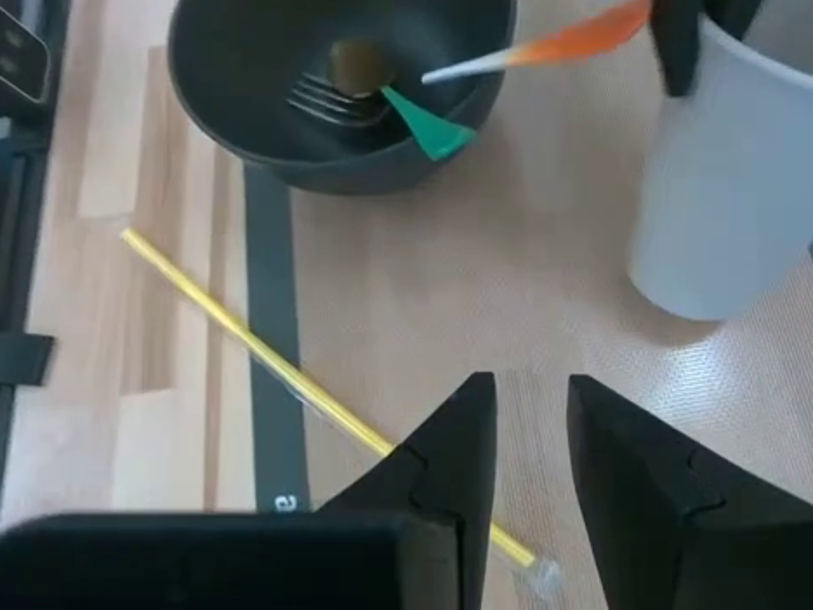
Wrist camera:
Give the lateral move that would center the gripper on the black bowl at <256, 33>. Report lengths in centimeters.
12.3 centimeters left
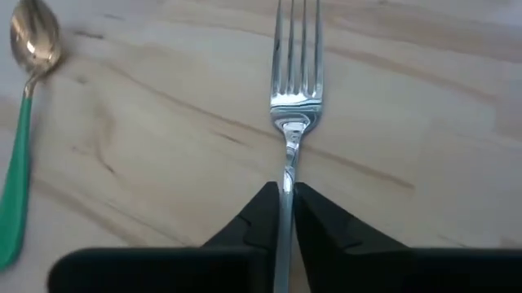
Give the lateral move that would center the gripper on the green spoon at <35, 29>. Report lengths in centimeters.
15.0 centimeters left
